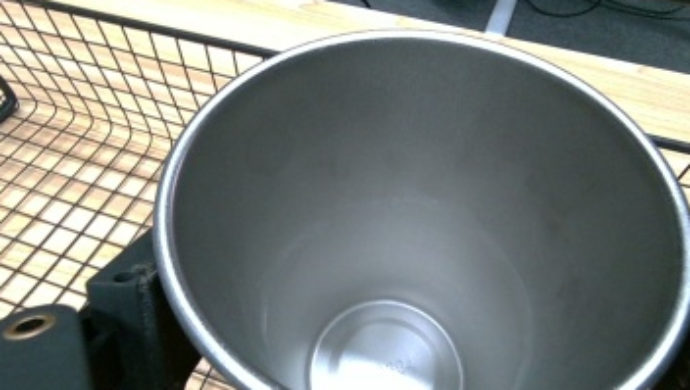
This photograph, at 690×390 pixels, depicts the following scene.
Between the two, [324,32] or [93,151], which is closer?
[93,151]

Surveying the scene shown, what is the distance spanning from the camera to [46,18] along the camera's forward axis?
32.0cm

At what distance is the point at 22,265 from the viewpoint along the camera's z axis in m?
0.20

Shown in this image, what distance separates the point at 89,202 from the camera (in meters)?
0.22

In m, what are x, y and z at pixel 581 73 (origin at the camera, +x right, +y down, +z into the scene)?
(0.156, -0.080, 0.275)

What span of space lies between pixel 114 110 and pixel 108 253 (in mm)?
100

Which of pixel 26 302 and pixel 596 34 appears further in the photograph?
pixel 596 34

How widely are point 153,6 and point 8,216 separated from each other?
193mm

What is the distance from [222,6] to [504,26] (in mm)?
1287

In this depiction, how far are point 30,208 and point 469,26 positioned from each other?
1.47m

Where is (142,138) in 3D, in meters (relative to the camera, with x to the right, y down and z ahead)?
(-0.112, -0.031, 0.242)

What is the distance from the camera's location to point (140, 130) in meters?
0.24

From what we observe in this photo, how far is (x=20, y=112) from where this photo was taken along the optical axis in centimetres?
25.6

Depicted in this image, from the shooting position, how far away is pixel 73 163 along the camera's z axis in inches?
9.11

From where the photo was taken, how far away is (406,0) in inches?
60.88

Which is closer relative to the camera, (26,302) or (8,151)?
(26,302)

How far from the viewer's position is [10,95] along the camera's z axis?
0.835ft
